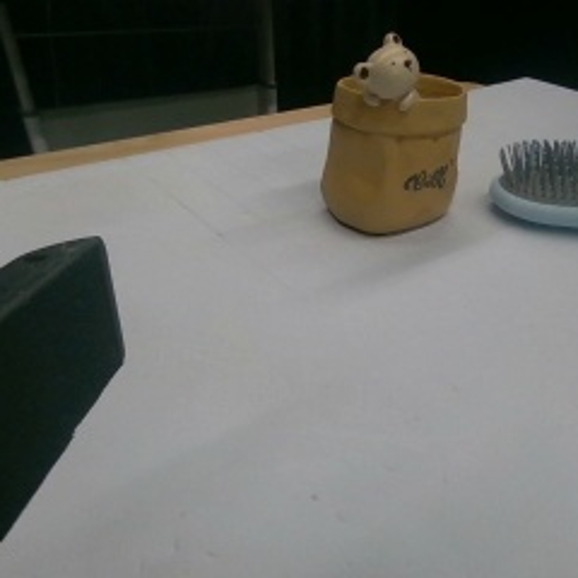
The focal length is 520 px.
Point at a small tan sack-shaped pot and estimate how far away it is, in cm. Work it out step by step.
Location: (393, 148)
Edge pixels: (331, 144), (455, 162)
Apparent span = sqrt((455 - 331)**2 + (162 - 144)**2) = 125 px
True span ~ 7.3 cm
Distance from the camera = focal length * true span / apparent span = 520 * 7.3 / 125 = 30.4 cm
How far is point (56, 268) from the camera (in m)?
0.071
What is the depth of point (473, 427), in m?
0.189
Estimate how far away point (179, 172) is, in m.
0.375
